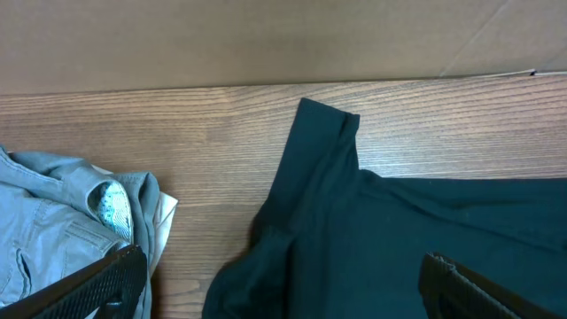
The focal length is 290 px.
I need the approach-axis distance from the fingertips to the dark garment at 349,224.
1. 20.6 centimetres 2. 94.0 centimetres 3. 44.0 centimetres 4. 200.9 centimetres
1

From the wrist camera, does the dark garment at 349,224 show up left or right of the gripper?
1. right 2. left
1

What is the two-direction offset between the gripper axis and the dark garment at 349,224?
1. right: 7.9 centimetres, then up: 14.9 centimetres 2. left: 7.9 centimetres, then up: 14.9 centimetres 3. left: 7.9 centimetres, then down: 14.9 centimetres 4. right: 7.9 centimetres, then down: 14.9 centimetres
4

